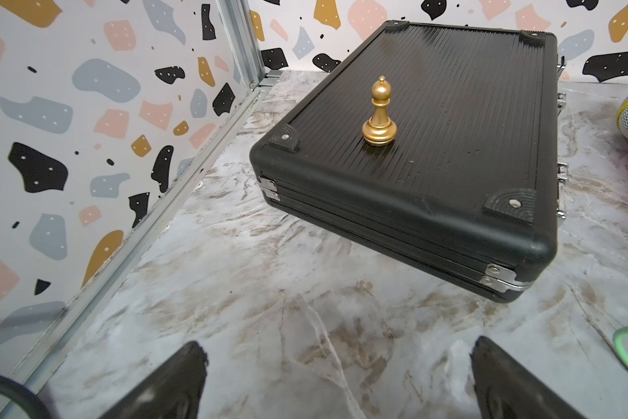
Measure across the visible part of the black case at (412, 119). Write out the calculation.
Real span ~ 20.5 cm
Opposite edges: (321, 81), (562, 184)
Apparent span = sqrt((562 - 321)**2 + (184 - 81)**2) = 262 px
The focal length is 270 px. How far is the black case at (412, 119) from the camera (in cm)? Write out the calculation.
Distance = focal length * real span / apparent span = 270 * 20.5 / 262 = 21.1 cm
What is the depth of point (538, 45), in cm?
27.9
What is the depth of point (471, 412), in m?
0.142
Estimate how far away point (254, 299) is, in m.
0.192
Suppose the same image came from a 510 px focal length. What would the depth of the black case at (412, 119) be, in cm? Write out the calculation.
Distance = focal length * real span / apparent span = 510 * 20.5 / 262 = 39.9 cm
